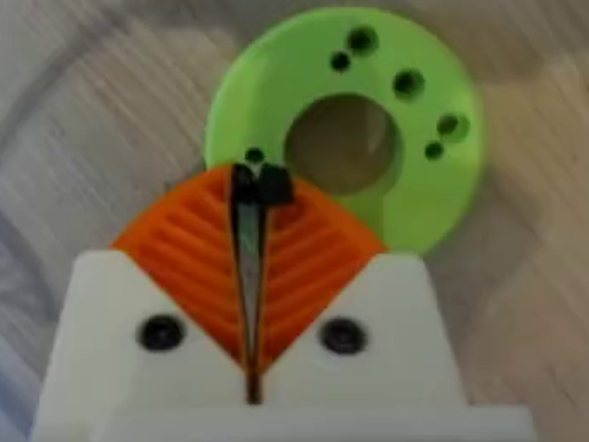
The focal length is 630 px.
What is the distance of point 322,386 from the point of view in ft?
0.423

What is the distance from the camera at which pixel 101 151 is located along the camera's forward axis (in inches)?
8.44

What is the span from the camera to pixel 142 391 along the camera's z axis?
0.414 ft

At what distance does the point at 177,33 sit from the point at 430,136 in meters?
0.091

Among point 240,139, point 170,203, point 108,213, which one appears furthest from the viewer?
point 108,213

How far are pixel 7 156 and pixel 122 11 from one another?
0.218ft

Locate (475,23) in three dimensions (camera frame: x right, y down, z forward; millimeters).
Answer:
(58, -64, 205)

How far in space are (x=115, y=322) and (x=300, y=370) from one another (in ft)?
0.146

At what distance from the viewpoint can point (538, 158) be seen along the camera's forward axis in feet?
0.719

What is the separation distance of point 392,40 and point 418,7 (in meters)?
0.013

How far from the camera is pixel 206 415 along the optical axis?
110 mm

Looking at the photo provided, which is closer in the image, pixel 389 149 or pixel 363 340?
pixel 363 340

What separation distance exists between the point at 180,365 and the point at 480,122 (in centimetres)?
13.0

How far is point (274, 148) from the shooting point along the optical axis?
201 millimetres

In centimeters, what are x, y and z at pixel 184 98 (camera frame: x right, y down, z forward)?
(-3.8, -4.2, 20.9)

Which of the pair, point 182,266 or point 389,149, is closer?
point 182,266

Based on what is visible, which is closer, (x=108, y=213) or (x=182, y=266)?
(x=182, y=266)

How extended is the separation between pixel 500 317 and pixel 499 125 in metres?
0.070

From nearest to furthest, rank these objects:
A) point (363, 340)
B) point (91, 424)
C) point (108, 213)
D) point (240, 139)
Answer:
point (91, 424) → point (363, 340) → point (240, 139) → point (108, 213)

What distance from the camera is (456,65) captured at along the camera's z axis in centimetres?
20.6

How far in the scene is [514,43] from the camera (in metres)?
0.208

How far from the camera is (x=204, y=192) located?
7.11 inches

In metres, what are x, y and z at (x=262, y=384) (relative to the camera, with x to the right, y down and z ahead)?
(-0.007, 0.033, 0.128)
